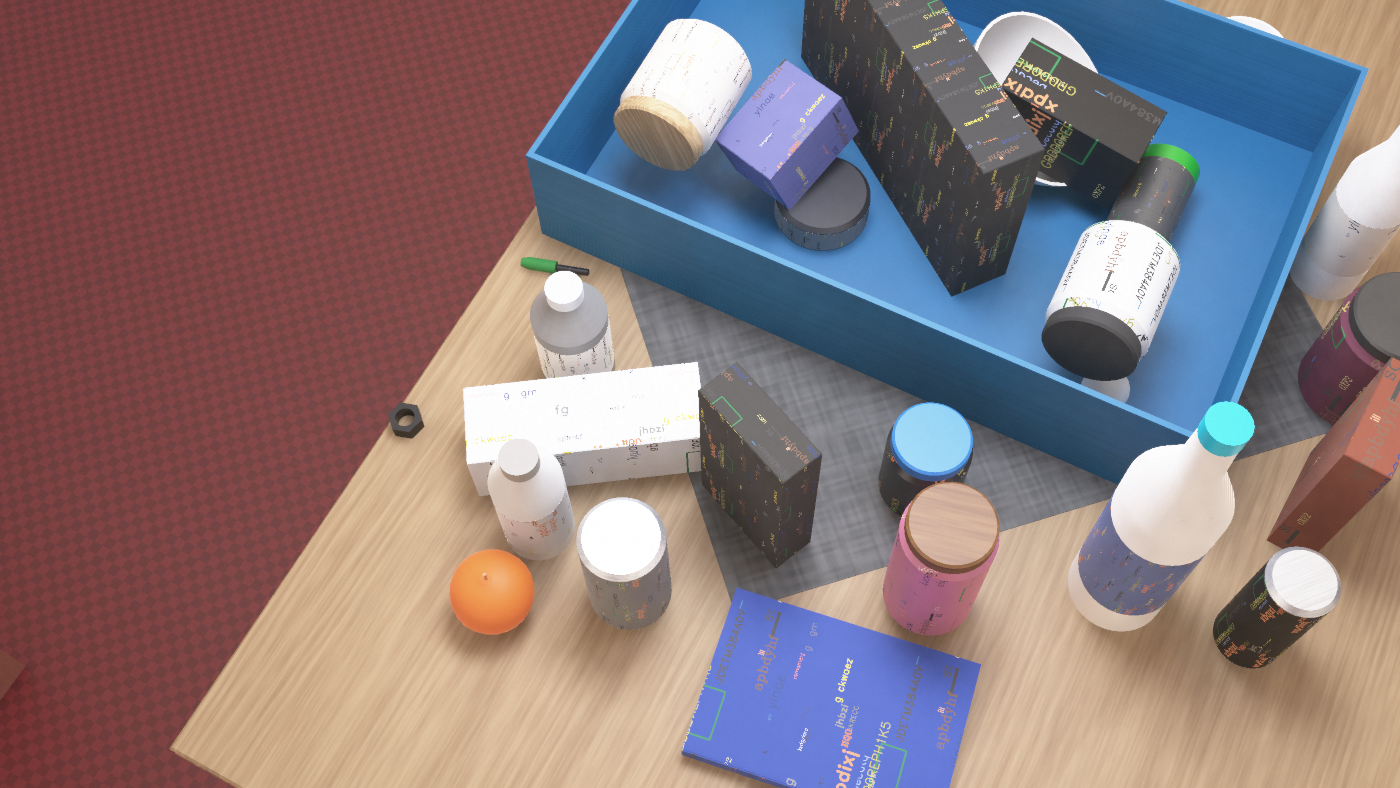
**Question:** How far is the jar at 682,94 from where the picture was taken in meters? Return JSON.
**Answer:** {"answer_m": 1.22}

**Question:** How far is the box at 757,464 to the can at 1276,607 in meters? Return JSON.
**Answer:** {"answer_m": 0.38}

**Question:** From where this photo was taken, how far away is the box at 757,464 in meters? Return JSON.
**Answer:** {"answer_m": 1.06}

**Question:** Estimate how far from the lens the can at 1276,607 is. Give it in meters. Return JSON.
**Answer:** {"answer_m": 1.04}

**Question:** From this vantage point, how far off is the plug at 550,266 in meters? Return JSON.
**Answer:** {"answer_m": 1.31}

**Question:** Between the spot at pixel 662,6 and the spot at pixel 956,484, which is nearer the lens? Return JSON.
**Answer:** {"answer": "spot at pixel 956,484"}

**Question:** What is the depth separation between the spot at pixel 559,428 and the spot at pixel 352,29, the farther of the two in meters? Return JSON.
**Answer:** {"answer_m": 1.19}

